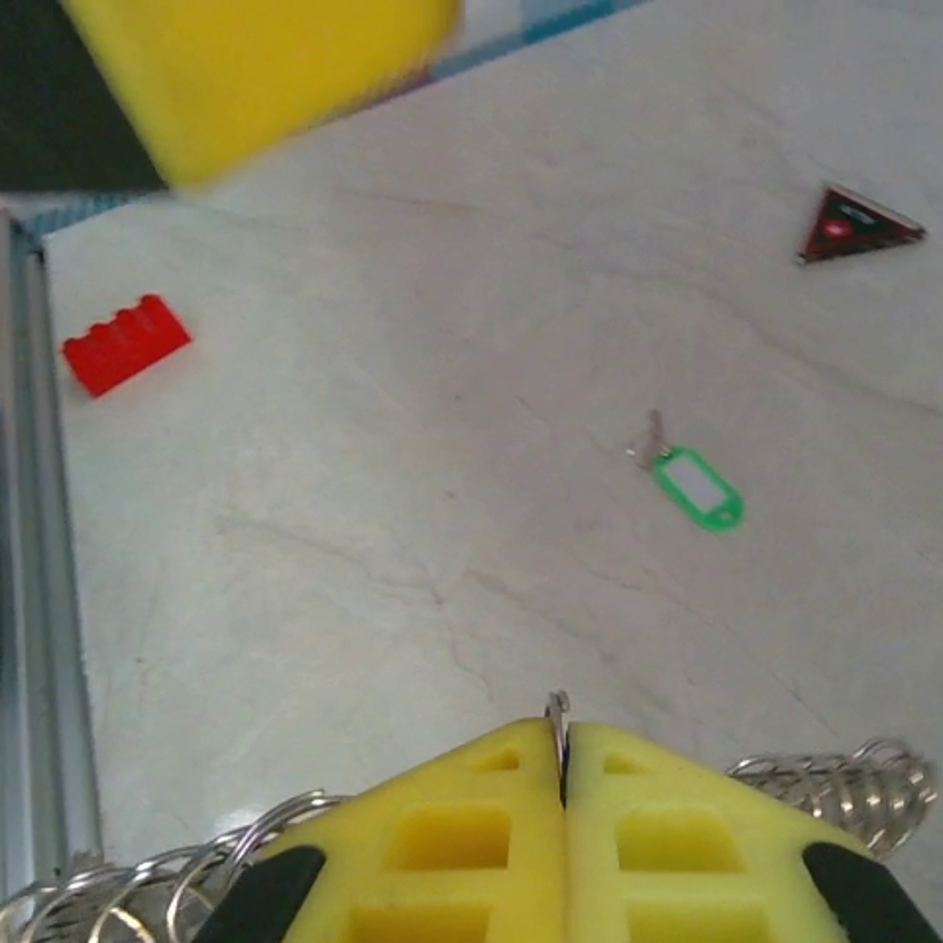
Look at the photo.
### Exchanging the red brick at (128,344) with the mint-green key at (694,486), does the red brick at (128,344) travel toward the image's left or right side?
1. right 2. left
1.

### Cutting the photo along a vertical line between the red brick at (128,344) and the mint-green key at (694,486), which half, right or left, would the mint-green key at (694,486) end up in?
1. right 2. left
1.

